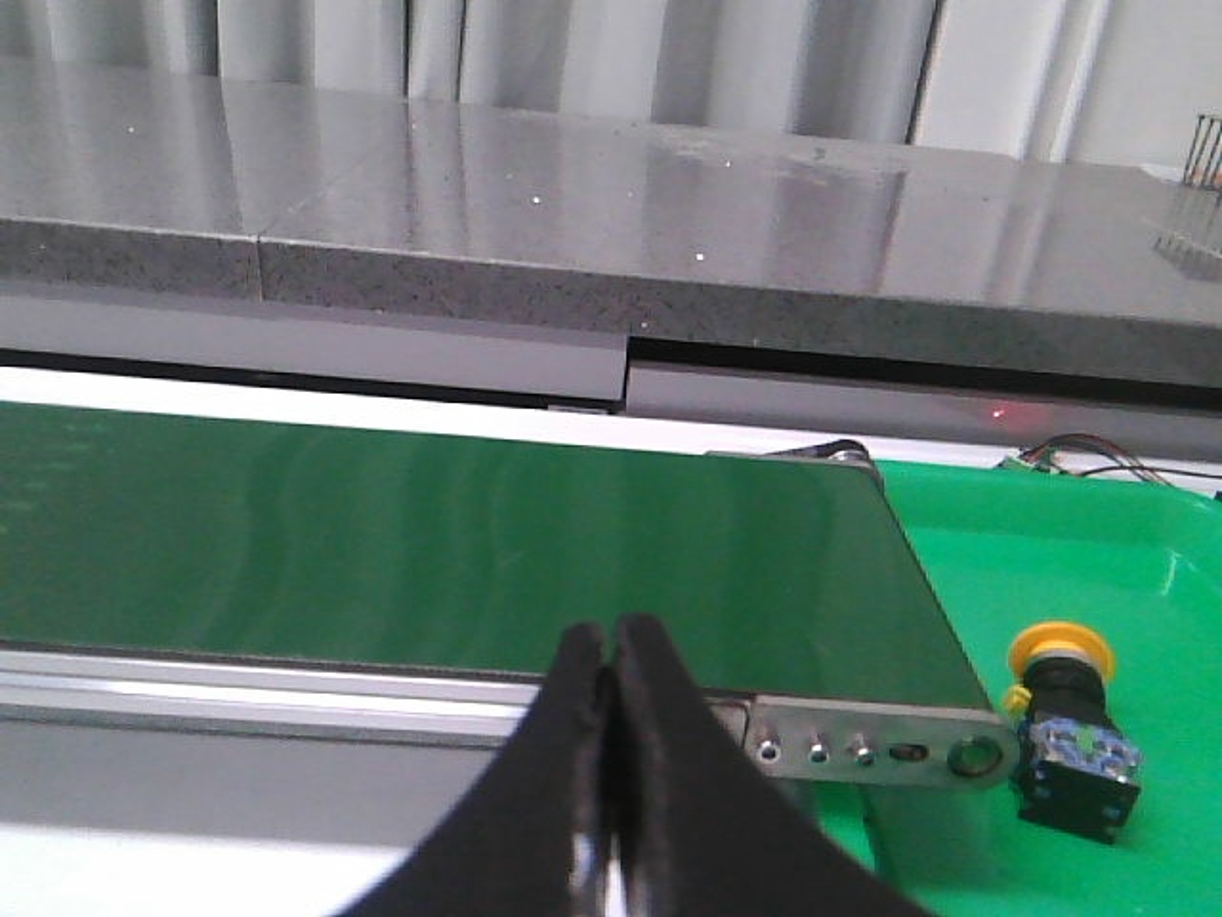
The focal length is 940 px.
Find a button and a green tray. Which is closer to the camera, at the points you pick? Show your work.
Button: at (1068, 719), depth ≈ 34.0 cm
Green tray: at (1146, 572), depth ≈ 48.8 cm
Compare the depths: 34.0 < 48.8
Closer: button
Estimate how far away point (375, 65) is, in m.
1.050
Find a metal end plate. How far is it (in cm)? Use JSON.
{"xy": [879, 751], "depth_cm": 28.0}
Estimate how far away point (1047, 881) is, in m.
0.313
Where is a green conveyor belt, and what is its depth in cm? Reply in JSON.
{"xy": [382, 535], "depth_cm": 33.8}
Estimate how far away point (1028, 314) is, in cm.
56.0
